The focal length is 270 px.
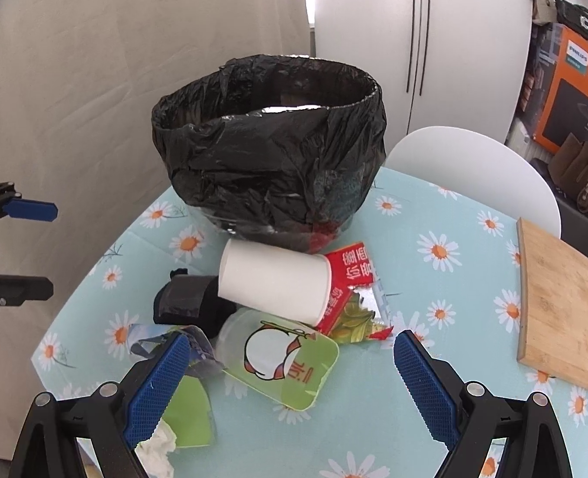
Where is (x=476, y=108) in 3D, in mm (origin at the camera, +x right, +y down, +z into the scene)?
(832, -621, 904)

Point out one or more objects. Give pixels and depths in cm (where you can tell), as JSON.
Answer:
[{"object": "board", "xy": [558, 298]}, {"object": "green cup lid", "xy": [289, 372]}, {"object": "tipped paper cup", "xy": [276, 283], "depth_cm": 22.0}, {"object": "table", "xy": [419, 285], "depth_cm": 28.5}, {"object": "crinkled glossy plastic bag", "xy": [272, 159], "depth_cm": 17.5}]

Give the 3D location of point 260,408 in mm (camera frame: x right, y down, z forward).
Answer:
(-31, 156, 211)

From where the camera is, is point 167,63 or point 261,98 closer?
point 261,98

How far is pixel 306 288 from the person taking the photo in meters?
0.225

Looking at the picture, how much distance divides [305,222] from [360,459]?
0.222 m

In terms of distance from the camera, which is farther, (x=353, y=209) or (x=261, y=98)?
(x=261, y=98)

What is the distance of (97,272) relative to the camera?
330mm

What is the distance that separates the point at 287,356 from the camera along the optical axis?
17.7 cm

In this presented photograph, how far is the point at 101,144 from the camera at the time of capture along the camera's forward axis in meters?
0.443

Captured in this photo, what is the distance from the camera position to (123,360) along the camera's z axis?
9.48 inches

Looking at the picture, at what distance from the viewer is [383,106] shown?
0.224 metres

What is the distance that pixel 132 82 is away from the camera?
44.4cm

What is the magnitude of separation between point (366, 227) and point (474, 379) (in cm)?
23.5

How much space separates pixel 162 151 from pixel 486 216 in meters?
0.457

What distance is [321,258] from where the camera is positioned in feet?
0.808

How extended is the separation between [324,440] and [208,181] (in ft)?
0.780

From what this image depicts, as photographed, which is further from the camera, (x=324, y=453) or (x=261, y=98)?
(x=261, y=98)
